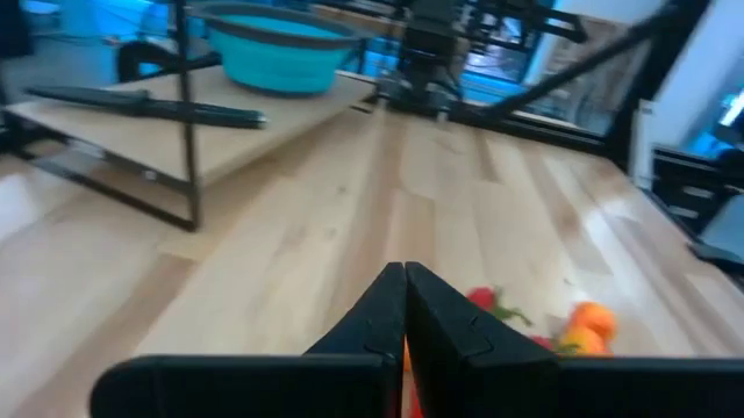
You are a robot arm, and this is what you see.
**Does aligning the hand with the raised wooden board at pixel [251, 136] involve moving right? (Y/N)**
N.

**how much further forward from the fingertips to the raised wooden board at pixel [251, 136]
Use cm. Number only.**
26.8

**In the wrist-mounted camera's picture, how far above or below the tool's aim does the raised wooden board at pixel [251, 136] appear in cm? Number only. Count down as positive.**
-0.1

